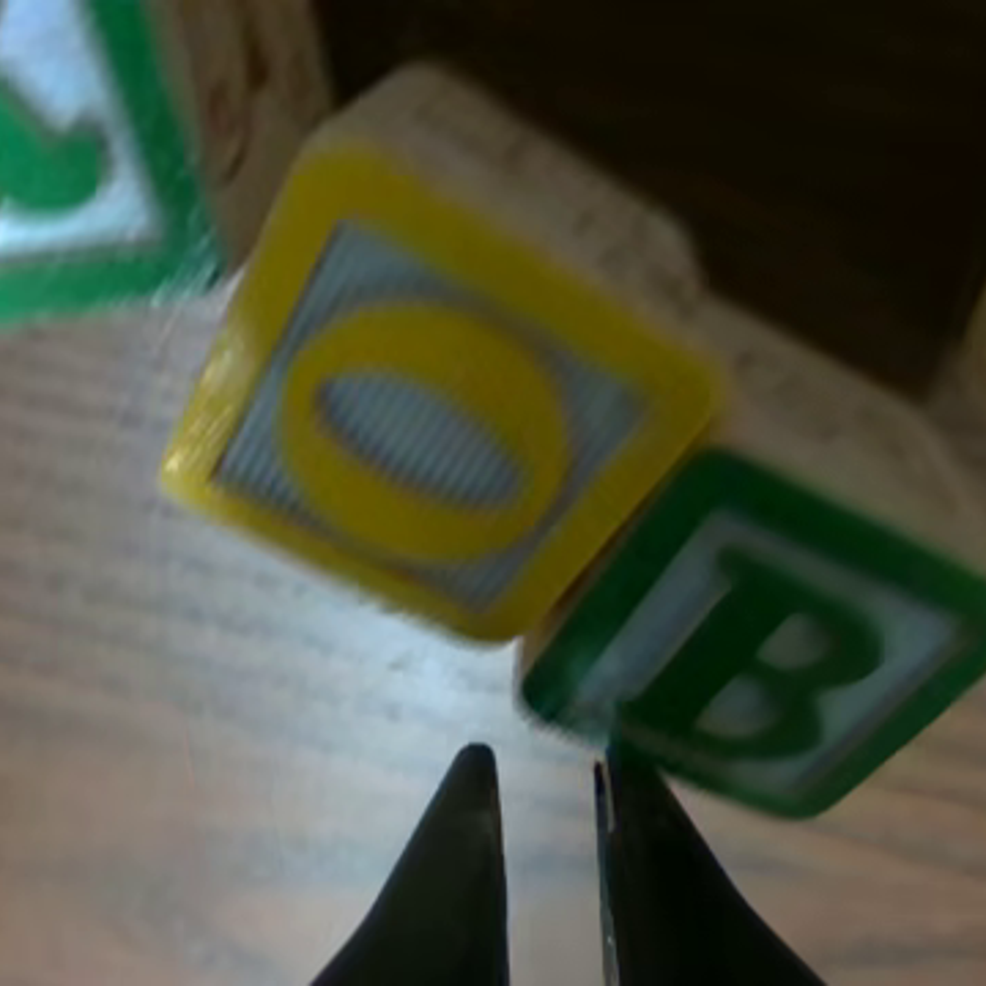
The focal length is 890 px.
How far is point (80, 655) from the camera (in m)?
0.12
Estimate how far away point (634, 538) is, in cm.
6.3
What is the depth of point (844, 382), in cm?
8.3
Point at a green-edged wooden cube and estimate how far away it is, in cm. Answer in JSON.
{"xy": [798, 606], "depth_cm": 6.5}
